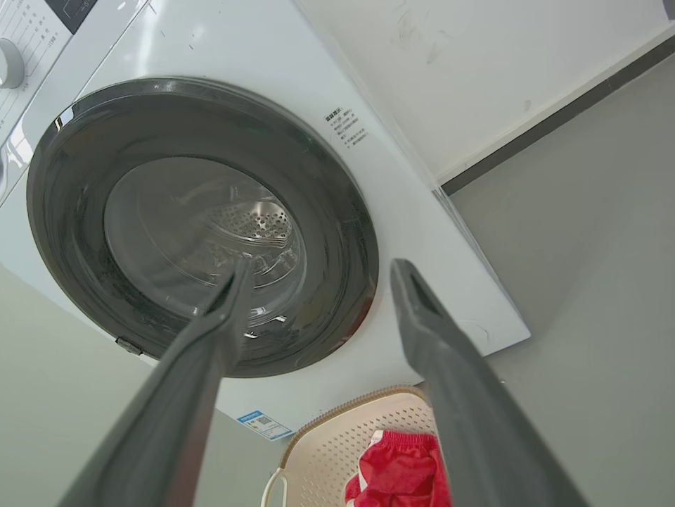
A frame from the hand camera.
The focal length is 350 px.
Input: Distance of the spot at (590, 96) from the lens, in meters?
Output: 0.920 m
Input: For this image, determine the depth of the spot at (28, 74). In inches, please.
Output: 14.5 in
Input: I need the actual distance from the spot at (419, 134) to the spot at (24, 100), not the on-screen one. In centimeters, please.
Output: 86.8 cm
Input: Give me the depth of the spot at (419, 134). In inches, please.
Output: 38.9 in
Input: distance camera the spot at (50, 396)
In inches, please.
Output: 41.6 in
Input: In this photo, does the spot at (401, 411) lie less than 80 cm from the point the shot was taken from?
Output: yep
